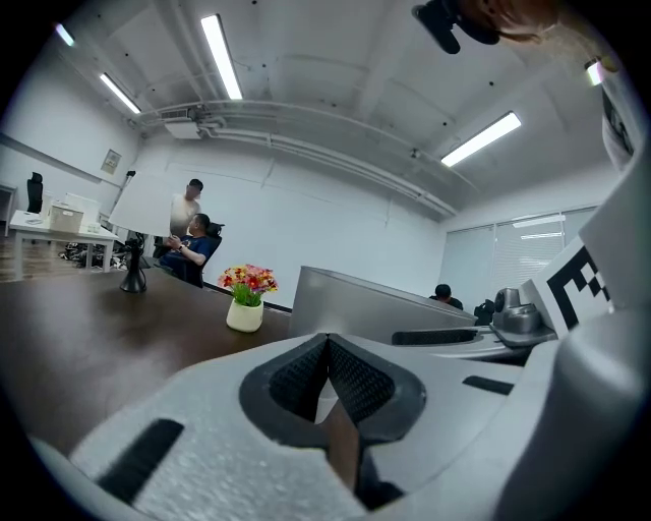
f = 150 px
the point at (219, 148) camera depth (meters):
2.40
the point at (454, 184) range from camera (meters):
2.48
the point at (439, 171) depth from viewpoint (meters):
2.40
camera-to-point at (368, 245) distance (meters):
2.80
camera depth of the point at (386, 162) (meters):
2.62
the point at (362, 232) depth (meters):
2.79
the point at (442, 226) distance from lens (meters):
2.87
